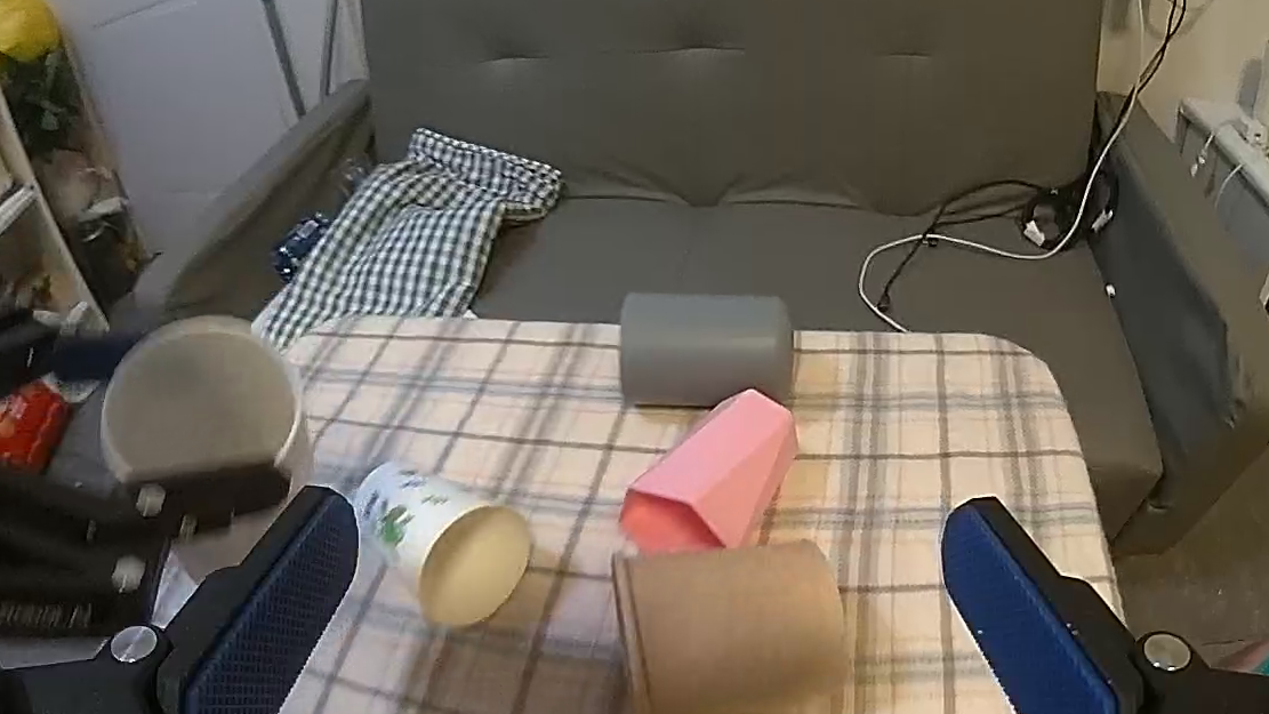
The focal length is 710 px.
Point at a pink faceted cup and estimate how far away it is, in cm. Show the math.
Position in the image: (712, 484)
Edge pixels: (680, 444), (757, 529)
Size in pixels = √((757 - 680)² + (529 - 444)²) = 115 px
Real size ≈ 5.7 cm
Distance = focal length × real size / size in pixels = 710 × 5.7 / 115 = 35.2 cm
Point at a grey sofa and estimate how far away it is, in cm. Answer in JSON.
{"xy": [733, 73], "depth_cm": 94.3}
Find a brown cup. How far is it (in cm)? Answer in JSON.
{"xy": [727, 627], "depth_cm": 24.5}
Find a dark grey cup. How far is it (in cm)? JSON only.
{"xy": [706, 349], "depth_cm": 40.8}
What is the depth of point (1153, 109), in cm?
92.4
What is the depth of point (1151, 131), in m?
0.80
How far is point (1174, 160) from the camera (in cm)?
74.1
